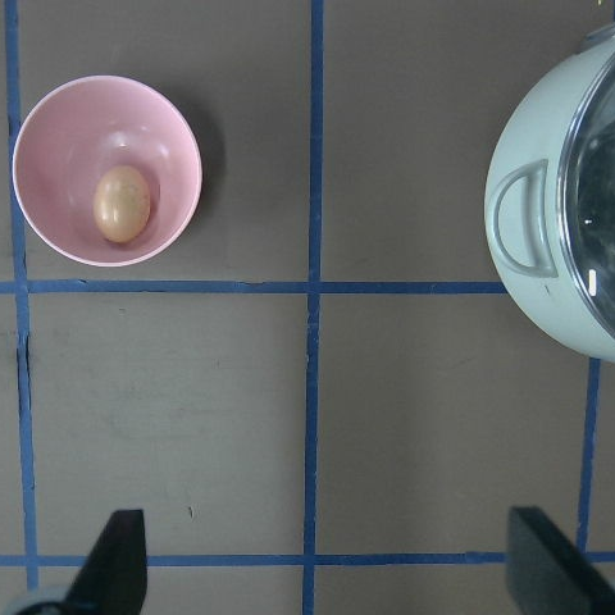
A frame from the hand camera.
(1) Do you know how wide the egg at 121,204 is?
Solution: 4.2 centimeters
(2) Tell me how long the egg at 121,204 is, end to end.
Solution: 6.0 centimeters
(3) Who's closer to the camera, the pot at 542,283 or the egg at 121,204?
Solution: The pot
